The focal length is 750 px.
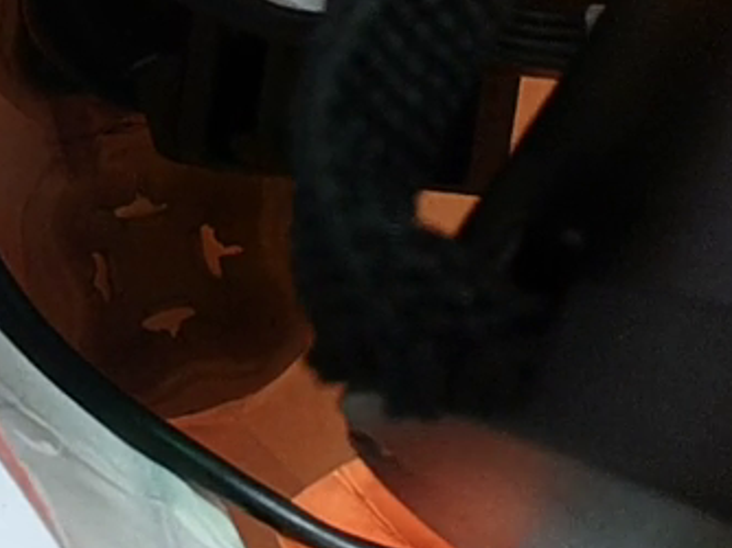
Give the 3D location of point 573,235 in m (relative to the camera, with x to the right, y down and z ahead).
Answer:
(0.014, -0.002, 0.048)

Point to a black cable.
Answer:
(12, 332)

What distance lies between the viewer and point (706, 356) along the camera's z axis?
0.04 metres

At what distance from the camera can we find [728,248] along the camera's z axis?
39mm

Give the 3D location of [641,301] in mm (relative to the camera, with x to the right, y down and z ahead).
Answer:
(16, 2, 42)

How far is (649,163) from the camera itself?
0.151ft

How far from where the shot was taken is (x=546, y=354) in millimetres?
44

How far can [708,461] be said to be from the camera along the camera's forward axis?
1.37 inches

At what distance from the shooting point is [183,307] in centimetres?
29.4

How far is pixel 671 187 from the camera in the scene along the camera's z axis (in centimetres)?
4.4

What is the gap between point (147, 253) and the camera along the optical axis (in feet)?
0.96
